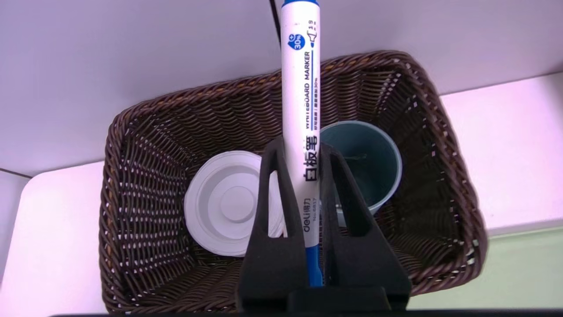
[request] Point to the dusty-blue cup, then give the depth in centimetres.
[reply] (374, 163), 27cm
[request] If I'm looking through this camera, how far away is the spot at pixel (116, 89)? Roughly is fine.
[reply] around 26cm
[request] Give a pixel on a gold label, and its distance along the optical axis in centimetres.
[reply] gold label not found
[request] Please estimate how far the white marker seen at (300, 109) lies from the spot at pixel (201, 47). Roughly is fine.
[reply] around 15cm
